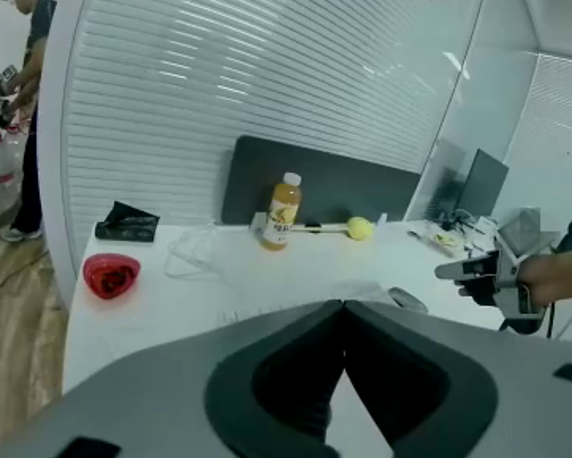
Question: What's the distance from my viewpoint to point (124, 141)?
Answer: I'd say 17.0 inches.

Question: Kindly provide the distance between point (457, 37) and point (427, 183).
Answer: It's about 25.4 inches.

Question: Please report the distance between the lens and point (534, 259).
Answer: That's 8.8 inches.

